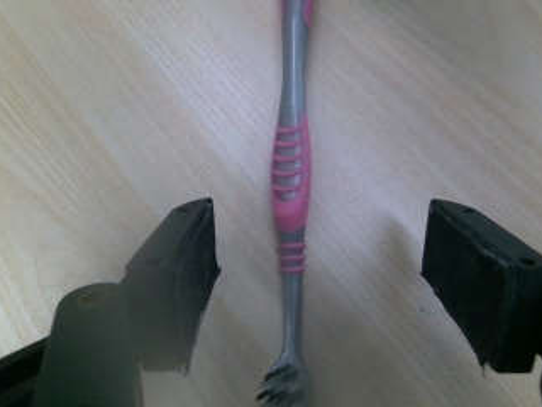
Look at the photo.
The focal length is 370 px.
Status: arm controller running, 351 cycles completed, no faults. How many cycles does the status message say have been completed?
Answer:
351 cycles
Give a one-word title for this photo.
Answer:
Toothbrush
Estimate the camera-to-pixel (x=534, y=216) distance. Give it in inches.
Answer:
4.6
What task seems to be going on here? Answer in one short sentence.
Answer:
The gripper seems to be lining up to pick up the pink and grey item between its fingers.
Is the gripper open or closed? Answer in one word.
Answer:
Open
